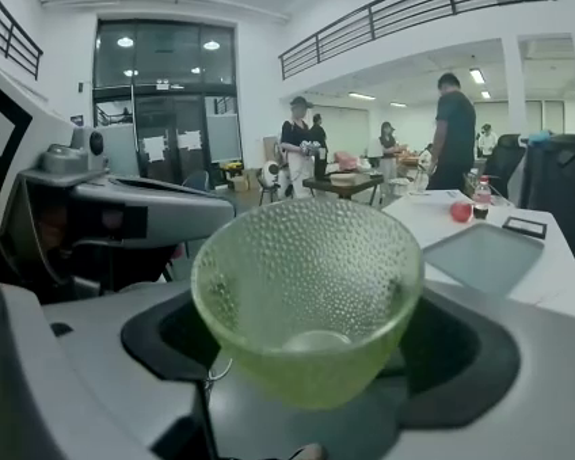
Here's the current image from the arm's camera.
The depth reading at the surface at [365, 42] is 254 centimetres.
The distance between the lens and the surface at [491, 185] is 139 centimetres.
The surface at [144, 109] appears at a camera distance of 370 centimetres.
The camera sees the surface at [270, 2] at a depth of 325 centimetres.
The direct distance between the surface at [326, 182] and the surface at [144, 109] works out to 470 centimetres.
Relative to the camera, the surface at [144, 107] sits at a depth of 369 centimetres.
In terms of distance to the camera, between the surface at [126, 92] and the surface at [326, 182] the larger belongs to the surface at [126, 92].
